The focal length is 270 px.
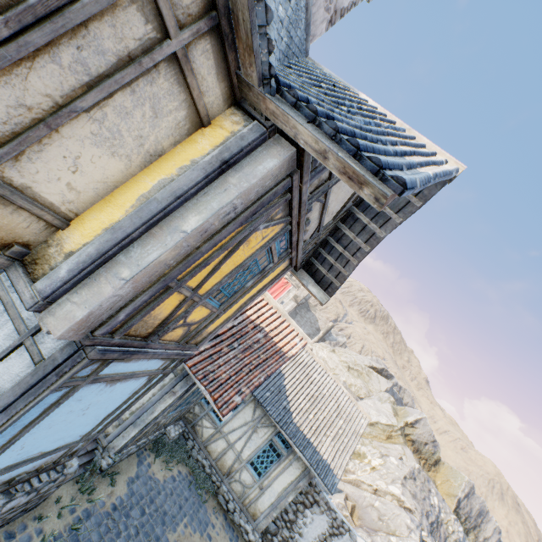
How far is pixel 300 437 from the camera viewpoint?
10656 mm

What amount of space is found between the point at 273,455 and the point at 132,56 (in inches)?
490

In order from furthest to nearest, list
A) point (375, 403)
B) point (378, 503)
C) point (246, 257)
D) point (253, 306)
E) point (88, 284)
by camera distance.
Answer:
1. point (375, 403)
2. point (378, 503)
3. point (253, 306)
4. point (246, 257)
5. point (88, 284)

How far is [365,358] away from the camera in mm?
45125

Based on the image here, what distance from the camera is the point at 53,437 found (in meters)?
3.96

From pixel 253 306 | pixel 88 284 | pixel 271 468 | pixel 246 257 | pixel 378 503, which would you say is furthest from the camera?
pixel 378 503

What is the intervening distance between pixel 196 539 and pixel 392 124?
11.8 meters

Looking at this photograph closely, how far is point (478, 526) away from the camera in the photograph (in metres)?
25.7

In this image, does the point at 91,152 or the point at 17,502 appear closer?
the point at 91,152

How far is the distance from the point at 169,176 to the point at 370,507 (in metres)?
23.3

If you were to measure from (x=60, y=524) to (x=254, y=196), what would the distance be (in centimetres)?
739

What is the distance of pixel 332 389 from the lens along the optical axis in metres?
12.8

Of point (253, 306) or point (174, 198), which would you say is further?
point (253, 306)

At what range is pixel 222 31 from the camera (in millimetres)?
2338

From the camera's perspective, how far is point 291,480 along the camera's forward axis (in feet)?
34.1

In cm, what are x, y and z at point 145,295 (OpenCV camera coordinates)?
(-134, 27, 289)

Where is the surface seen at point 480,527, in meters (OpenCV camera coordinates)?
(19.86, 24.27, 25.67)

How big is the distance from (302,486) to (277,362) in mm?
5849

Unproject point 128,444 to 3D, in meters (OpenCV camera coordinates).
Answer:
(-3.82, 4.64, 7.26)

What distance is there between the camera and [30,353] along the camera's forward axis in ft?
9.60

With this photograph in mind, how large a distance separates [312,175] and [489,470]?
91.8 metres

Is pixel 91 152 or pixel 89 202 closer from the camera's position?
pixel 91 152

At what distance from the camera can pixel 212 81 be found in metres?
2.67
